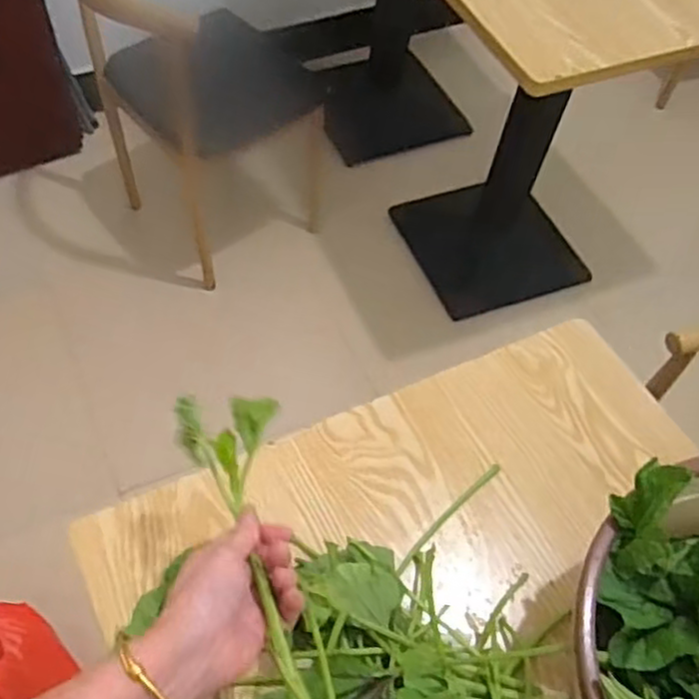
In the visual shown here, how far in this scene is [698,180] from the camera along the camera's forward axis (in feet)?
7.05

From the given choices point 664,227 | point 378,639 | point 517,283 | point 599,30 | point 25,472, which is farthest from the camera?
point 664,227

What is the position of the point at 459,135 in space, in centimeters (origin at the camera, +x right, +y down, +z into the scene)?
(29.8, -58.2, 201.4)

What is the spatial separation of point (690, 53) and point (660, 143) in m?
1.18

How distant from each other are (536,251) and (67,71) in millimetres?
1200

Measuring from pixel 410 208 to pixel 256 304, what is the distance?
0.47 m

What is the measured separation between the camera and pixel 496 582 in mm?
621

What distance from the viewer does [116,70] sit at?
1.50 metres

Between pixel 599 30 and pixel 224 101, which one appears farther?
pixel 224 101

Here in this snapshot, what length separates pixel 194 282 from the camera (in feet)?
5.42

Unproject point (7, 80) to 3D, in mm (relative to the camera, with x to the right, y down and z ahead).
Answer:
(-797, -619, 1649)

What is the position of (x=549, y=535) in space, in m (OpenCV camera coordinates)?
(0.185, 0.175, 0.655)

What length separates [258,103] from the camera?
1.59 m

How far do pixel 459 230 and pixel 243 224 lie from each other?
20.48 inches

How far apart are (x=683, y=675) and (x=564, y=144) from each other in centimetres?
197.6

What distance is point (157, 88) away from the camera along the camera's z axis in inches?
60.21

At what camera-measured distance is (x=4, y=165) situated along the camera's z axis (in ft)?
5.71

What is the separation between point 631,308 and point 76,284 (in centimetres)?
128.7

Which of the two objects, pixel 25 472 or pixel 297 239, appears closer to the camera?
pixel 25 472

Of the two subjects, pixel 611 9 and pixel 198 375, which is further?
pixel 198 375

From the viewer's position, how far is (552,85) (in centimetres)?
103.7

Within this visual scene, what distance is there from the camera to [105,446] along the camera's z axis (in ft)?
5.19

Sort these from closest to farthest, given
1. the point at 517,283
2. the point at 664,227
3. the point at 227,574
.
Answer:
the point at 227,574 < the point at 517,283 < the point at 664,227
